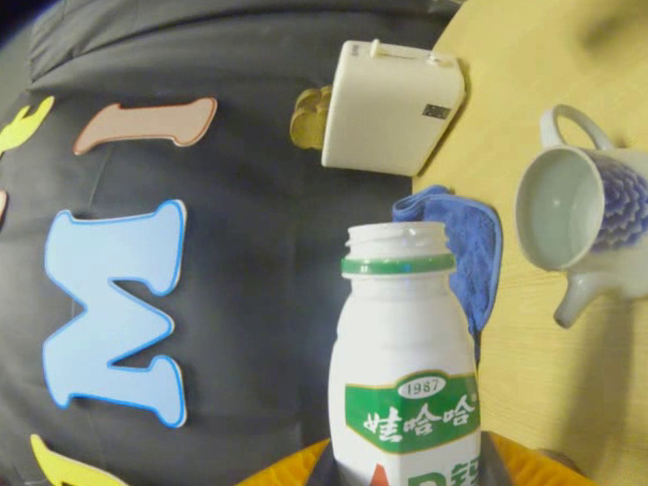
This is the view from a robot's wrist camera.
Q1. Is it the case that the teapot at (602, 214) lies farther from the camera than the spot at pixel (630, 367)?
A1. no

Q2. Is the spot at pixel (139, 264) more in the foreground than the bottle at (406, 407)?
A2. no

Q3. So how far away from us is the spot at pixel (495, 164) in this picture? Use metres.
A3. 0.329

Q4. Is the spot at pixel (403, 128) more remote from the camera than the spot at pixel (406, 429)?
A4. yes

Q5. Nearer to camera: the spot at pixel (437, 134), or the spot at pixel (605, 289)?
A5. spot at pixel (605, 289)

